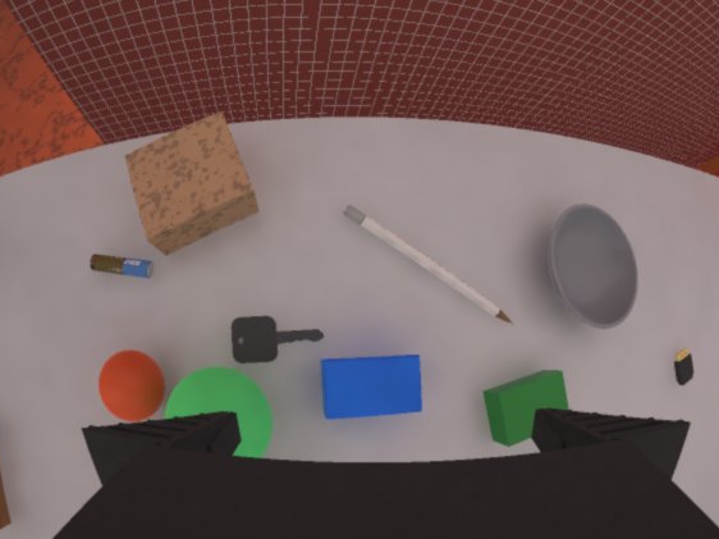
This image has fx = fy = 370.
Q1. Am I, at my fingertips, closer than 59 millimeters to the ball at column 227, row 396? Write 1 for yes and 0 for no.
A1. 0

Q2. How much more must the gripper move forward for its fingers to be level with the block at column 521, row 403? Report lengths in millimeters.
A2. 86 millimeters.

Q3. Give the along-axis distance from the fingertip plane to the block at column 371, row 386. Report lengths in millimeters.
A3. 67 millimeters.

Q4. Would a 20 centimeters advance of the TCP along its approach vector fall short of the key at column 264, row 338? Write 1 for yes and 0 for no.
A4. 0

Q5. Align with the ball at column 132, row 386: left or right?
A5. Left.

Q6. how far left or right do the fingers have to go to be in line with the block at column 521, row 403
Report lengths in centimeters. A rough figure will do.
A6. 9 centimeters to the right.

